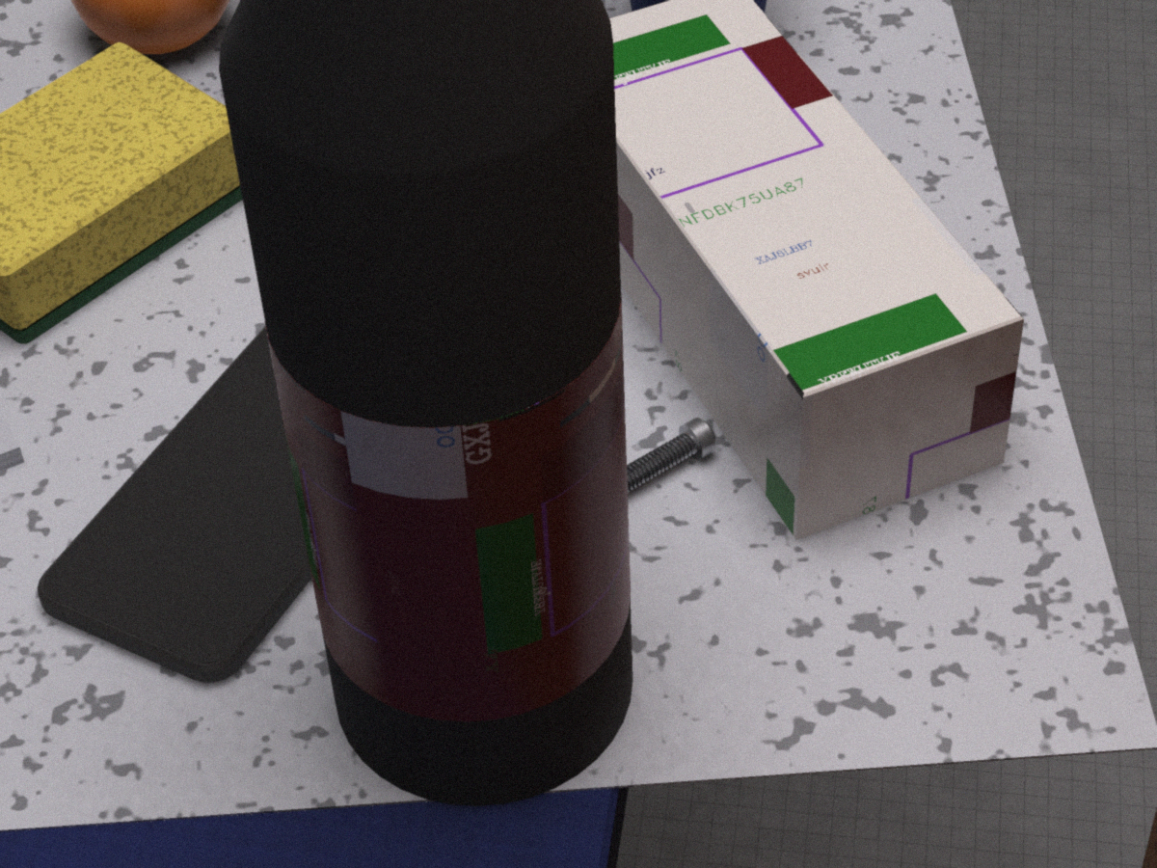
Find the depth of the box at column 799, row 272. Round it. Reply in plain English. -> I'd estimate 71 centimeters.
Is the sponge at column 103, row 182 more distant from the camera than 40 centimeters? (Y/N) -> Y
Point column 223, row 551 or point column 466, row 666: which one is farther away from the camera? Reply in plain English. -> It's point column 223, row 551.
